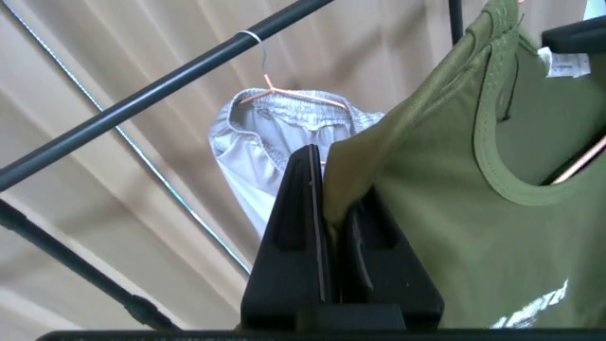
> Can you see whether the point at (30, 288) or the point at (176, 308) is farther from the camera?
The point at (176, 308).
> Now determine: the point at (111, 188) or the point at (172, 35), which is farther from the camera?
The point at (111, 188).
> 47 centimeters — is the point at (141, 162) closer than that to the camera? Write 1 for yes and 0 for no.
0
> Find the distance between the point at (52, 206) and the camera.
62.4 centimeters.
